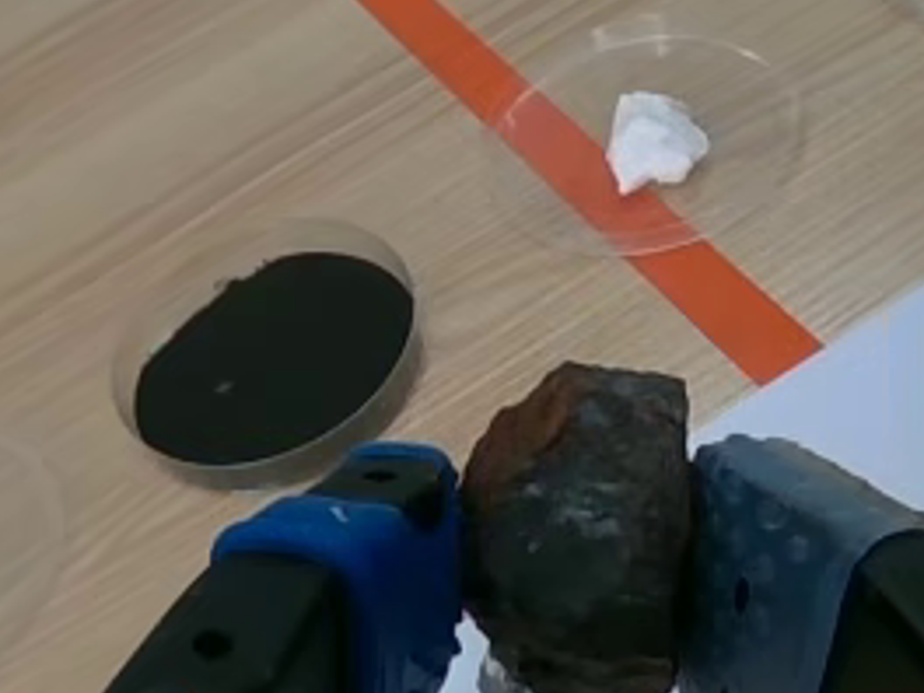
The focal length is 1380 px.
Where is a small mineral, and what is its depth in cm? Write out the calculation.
Location: (579, 481)
Opposite edges: (467, 537), (687, 537)
Apparent size = 687 - 467 = 220 px
Physical size ~ 2.1 cm
Depth = focal length * physical size / apparent size = 1380 * 2.1 / 220 = 13.2 cm
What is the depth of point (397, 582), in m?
0.12
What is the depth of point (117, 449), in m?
0.38
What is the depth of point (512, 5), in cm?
44.6
